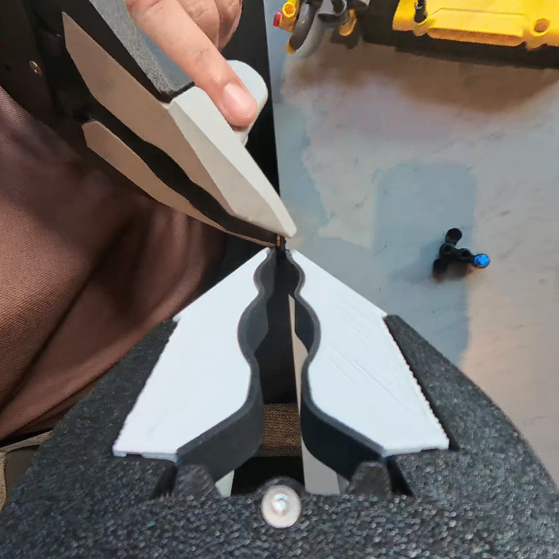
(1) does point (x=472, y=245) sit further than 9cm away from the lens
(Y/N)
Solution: Y
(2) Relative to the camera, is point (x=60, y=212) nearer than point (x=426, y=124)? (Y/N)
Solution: N
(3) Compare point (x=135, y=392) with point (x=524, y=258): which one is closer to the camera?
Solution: point (x=135, y=392)
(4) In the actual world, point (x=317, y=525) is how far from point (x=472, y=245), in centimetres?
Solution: 16.7
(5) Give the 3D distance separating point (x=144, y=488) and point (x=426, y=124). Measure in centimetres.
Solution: 20.3
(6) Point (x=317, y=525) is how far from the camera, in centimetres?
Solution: 4.8
